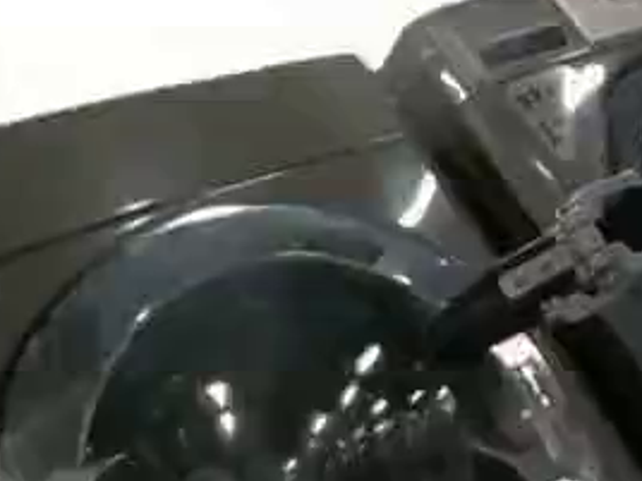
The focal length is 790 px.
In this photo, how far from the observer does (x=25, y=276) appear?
0.66 meters

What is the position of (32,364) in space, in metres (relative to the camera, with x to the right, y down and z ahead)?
(-0.228, 0.098, 0.603)

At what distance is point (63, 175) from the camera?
28.85 inches

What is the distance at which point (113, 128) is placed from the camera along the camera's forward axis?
78.4 cm

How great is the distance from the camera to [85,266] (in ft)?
2.25

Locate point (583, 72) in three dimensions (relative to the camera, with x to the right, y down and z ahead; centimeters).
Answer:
(34.5, -22.1, 108.5)

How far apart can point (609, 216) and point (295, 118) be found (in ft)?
1.98

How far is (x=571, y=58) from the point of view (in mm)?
1101

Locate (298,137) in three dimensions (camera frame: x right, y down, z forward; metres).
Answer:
(-0.027, -0.112, 0.878)

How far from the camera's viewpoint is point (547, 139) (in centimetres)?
98.8

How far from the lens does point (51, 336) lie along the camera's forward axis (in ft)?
2.02

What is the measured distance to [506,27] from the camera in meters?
1.10

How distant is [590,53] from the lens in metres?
1.13
